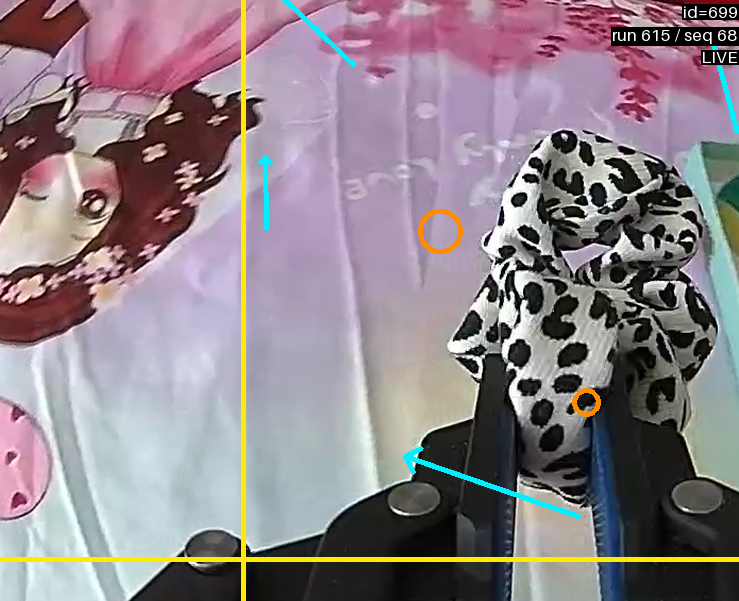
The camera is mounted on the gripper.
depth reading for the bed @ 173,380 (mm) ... 276
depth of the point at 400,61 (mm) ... 405
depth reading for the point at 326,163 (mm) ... 349
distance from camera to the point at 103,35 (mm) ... 424
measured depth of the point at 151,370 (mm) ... 278
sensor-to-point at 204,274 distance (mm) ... 307
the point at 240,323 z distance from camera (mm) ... 291
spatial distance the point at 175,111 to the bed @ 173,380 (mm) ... 181
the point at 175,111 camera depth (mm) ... 378
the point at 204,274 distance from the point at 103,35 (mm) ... 241
